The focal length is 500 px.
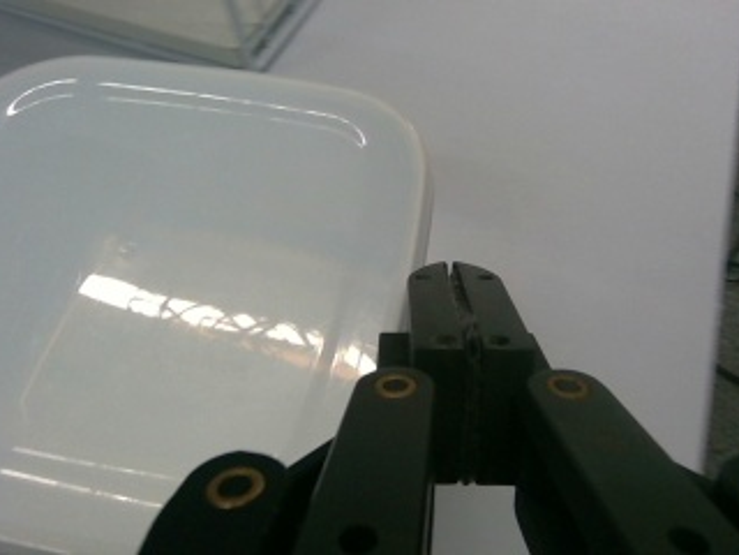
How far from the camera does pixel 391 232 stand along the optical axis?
185mm

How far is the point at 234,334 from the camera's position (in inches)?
6.89

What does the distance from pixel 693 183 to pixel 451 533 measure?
15.7cm

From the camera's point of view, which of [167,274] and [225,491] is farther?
[167,274]

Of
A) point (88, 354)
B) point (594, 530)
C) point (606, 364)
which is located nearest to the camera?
point (594, 530)

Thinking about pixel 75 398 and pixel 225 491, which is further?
pixel 75 398

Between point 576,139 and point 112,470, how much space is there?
0.201 meters

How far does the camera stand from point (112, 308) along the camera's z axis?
18.3 centimetres

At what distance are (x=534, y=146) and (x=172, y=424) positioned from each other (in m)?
0.166

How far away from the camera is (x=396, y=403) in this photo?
0.224ft

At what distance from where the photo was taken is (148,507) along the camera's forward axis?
0.464ft

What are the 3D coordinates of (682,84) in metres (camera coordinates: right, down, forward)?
(0.138, -0.085, 0.210)

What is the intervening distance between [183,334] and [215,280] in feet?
0.071

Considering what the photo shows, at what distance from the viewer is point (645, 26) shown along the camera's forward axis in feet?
0.748

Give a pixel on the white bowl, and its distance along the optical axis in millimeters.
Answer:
(153, 287), 185 millimeters

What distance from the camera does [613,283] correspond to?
16.9 cm

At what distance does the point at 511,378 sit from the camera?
7.7 centimetres

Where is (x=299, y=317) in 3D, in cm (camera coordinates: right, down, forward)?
(-2.4, 1.4, 17.6)
